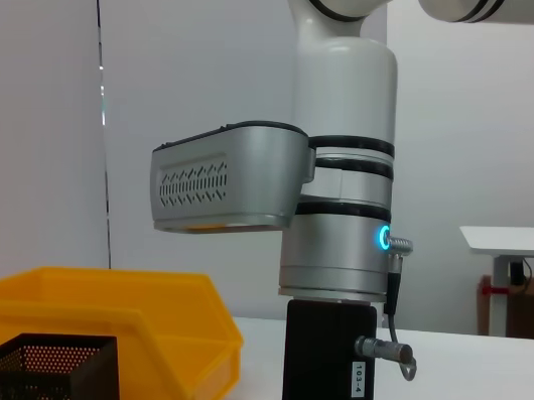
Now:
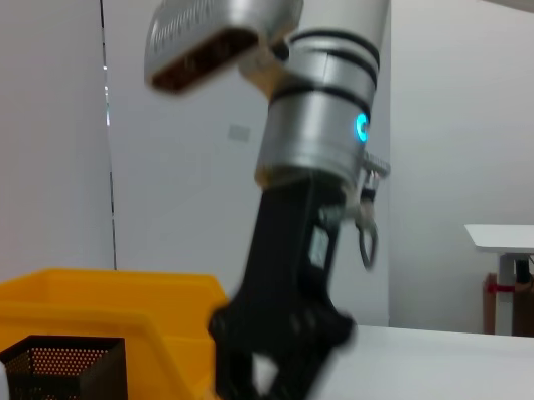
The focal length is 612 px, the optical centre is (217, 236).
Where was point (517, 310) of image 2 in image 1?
[511, 312]
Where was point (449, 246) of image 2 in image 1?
[445, 248]
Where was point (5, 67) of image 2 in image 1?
[0, 64]
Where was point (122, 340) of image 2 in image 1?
[114, 338]
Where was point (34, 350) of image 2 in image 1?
[26, 348]
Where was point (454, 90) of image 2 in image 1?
[451, 92]
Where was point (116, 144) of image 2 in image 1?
[111, 143]
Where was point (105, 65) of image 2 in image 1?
[101, 65]
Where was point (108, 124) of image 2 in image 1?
[103, 123]
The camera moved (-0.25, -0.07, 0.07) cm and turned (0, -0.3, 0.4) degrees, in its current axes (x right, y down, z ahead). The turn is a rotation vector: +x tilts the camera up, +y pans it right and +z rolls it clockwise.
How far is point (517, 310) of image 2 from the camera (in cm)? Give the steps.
In image 1: (511, 312)
Lens distortion: small
Without the rotation = (511, 312) rotated by (0, 0.3, -0.4) degrees = (515, 310)
Parallax in x = 515 - 517 = -2 px, too small to triangulate
Depth by eye ≈ 208.7 cm
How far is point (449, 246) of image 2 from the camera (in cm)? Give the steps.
In image 1: (445, 248)
Lens distortion: small
Without the rotation = (445, 248) rotated by (0, 0.3, -0.4) degrees = (449, 246)
Parallax in x = 449 - 449 = 0 px, too small to triangulate
Depth by eye ≈ 257.2 cm
